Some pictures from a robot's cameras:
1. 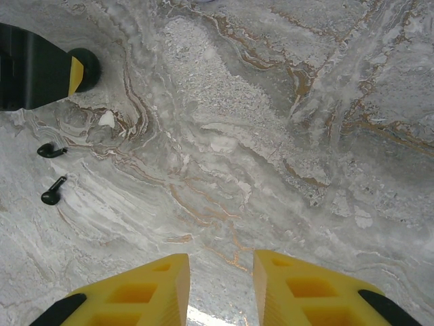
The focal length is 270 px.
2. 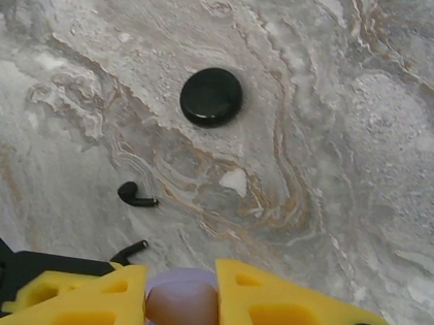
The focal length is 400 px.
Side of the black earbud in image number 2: left.
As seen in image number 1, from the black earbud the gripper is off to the right.
